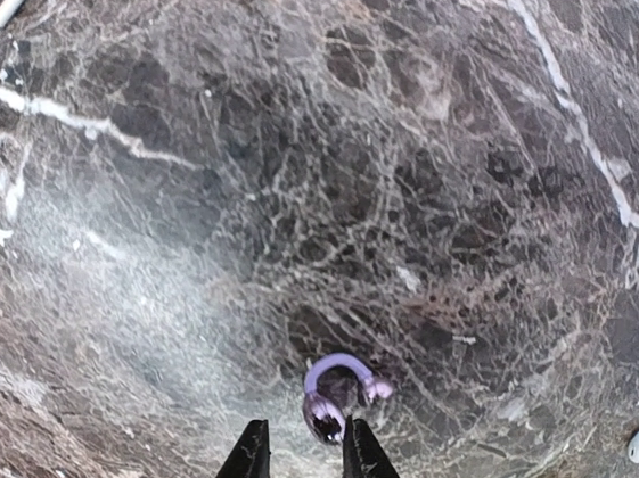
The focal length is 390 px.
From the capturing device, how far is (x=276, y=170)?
4.25 inches

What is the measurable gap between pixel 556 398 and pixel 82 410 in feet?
0.59

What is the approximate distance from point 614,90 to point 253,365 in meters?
0.16

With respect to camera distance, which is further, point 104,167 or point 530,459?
point 530,459

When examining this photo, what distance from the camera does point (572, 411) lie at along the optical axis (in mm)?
125

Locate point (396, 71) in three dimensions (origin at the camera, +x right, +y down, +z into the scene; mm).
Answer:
(23, -49, 105)

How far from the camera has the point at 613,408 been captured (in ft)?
0.42

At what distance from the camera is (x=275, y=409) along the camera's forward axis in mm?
119

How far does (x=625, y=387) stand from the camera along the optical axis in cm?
12.6

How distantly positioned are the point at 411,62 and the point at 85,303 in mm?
127

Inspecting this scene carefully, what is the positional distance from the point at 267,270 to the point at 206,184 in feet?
0.10

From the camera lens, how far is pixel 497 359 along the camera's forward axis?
0.392ft

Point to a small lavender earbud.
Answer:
(325,415)

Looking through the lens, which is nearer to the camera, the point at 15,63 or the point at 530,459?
the point at 15,63

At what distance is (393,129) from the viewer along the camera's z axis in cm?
10.7

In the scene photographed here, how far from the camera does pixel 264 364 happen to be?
0.12 meters

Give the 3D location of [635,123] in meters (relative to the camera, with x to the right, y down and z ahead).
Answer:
(0.119, -0.043, 0.110)
